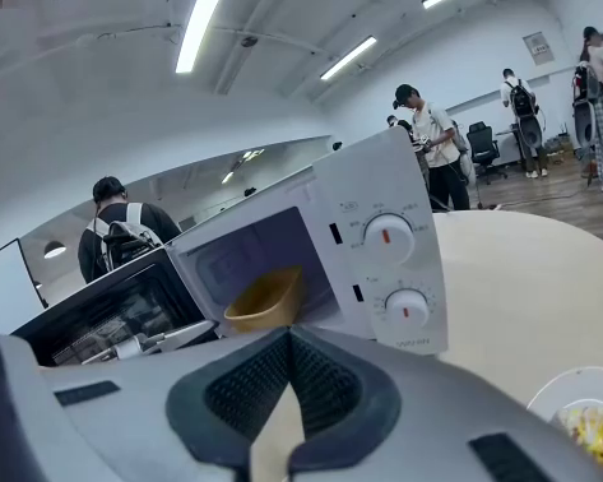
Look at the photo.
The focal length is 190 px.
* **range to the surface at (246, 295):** 13 in.
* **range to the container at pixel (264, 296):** 14 in.
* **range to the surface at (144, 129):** 79 in.
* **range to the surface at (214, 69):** 87 in.
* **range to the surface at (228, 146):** 114 in.
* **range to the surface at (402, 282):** 6 in.
